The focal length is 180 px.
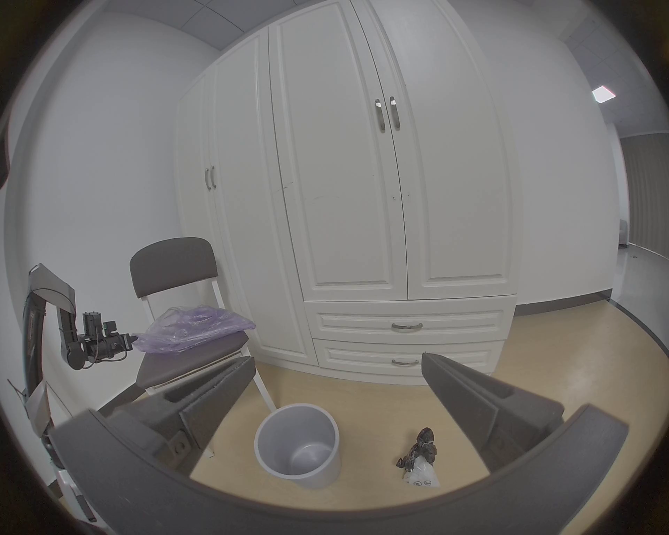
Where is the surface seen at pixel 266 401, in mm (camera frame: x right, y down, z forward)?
(-264, 520, 579)

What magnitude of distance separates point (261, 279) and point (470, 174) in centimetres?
86.5

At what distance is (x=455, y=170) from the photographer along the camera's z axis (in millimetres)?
427

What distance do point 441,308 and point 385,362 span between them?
0.326m

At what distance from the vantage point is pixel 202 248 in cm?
69.9

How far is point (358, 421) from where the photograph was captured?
57.4cm

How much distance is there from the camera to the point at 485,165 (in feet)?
1.276

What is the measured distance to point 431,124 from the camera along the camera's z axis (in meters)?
0.405

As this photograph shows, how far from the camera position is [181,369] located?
364 millimetres

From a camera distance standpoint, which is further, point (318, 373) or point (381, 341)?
point (318, 373)

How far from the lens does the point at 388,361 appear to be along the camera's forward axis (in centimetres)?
68.3

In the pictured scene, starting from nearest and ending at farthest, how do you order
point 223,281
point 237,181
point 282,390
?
point 237,181 → point 282,390 → point 223,281

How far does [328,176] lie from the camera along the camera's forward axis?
21.66 inches

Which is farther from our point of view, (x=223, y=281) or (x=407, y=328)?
(x=223, y=281)

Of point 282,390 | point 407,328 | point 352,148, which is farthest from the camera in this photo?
point 282,390

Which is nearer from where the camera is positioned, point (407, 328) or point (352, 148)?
point (352, 148)

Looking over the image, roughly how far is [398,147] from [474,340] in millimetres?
705

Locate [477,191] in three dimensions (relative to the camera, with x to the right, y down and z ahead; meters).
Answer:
(0.421, -0.226, 0.421)

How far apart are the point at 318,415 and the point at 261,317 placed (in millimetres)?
545

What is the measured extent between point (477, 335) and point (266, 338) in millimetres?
951

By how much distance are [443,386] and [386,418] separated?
74.6 cm

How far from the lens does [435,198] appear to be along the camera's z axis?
0.472 meters

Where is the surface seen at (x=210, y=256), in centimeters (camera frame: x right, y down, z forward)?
(-56.3, -5.2, 72.4)
